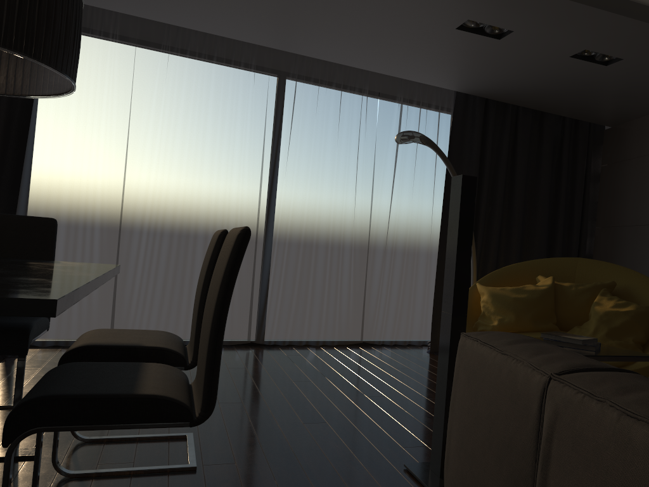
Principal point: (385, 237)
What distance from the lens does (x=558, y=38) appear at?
3874 mm

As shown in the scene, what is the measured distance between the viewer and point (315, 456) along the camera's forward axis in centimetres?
246

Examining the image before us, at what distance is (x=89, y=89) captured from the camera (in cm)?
434

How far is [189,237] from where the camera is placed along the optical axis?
4.69 m

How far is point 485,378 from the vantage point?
5.55 ft

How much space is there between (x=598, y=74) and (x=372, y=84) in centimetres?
208

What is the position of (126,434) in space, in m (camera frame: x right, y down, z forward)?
(-1.19, 0.90, 2.55)

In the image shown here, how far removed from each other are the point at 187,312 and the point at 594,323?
3235 millimetres

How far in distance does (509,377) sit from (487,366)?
0.17 metres

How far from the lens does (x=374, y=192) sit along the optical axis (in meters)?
5.45

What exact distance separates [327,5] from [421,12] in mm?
618

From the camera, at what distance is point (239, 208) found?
4.89m

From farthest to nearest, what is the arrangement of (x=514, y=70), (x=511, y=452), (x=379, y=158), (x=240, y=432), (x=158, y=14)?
(x=379, y=158), (x=514, y=70), (x=158, y=14), (x=240, y=432), (x=511, y=452)

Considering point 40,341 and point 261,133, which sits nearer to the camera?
point 40,341

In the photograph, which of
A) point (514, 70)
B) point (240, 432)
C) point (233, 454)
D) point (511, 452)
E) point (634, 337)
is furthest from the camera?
point (514, 70)

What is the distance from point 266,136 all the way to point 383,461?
10.9 ft

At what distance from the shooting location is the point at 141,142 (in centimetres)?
455

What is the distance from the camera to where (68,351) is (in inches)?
80.7

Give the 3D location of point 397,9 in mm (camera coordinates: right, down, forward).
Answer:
(79, -1481, 3622)

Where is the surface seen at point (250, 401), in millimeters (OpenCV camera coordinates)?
(-787, 948, 3243)

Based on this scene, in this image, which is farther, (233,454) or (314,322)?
(314,322)

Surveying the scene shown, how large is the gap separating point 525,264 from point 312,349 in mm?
2036

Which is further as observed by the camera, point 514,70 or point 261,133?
point 261,133
